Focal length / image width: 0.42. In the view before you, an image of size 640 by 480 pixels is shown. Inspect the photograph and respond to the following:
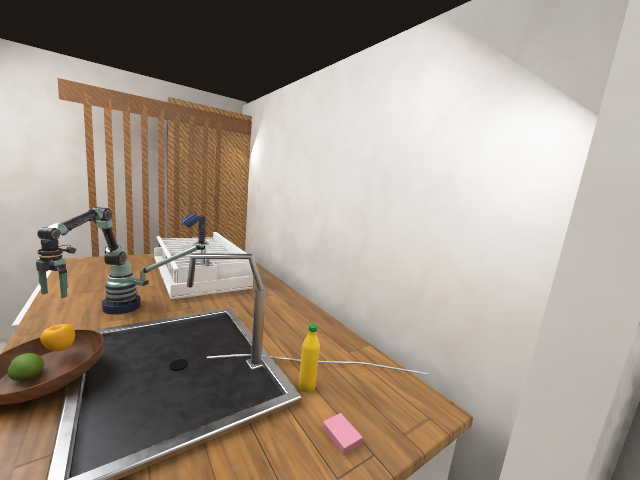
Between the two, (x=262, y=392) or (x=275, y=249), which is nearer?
(x=262, y=392)

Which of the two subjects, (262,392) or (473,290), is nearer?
(262,392)

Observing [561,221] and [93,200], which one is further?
[93,200]

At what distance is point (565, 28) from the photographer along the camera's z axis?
36.07 inches

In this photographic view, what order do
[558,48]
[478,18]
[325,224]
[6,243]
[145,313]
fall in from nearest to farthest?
[558,48], [478,18], [145,313], [325,224], [6,243]

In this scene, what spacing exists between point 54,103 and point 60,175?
0.596 metres

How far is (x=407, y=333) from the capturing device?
1463 millimetres

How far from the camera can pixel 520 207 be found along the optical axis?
103.4cm

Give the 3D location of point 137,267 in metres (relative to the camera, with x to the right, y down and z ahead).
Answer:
(-1.427, 0.215, 2.214)

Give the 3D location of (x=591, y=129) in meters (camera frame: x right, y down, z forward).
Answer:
(0.838, -0.341, 0.873)

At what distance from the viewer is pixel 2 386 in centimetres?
94.9

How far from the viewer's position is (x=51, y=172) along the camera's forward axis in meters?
2.473

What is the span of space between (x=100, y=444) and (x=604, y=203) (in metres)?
1.201

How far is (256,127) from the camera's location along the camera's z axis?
9.690 feet

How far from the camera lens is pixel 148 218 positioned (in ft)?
8.846

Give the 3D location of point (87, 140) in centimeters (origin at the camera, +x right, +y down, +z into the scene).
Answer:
(-191.4, -81.9, 233.0)

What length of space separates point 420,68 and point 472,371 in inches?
54.89

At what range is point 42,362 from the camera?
39.45 inches

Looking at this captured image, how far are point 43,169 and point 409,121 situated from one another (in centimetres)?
301.1

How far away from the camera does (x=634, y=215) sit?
268mm

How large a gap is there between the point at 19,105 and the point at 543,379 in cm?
354.6

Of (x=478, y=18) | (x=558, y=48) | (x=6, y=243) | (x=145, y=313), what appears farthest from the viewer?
(x=6, y=243)

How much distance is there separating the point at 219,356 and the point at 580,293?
1.203 m
